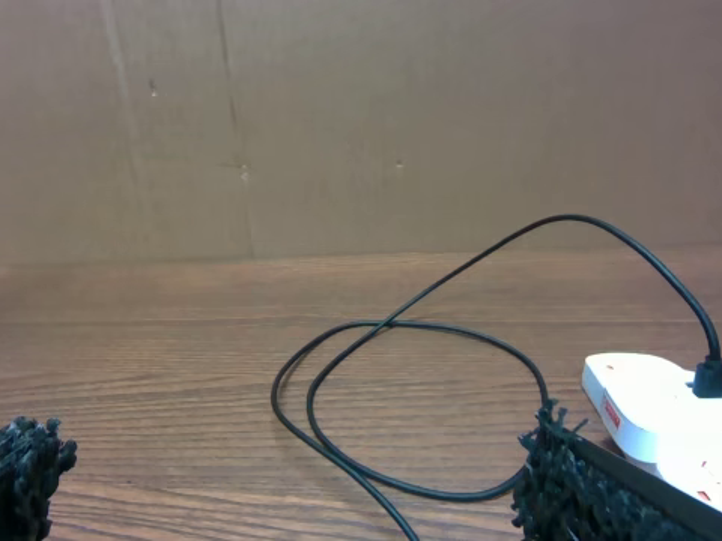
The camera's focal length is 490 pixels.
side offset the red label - Right by 19cm
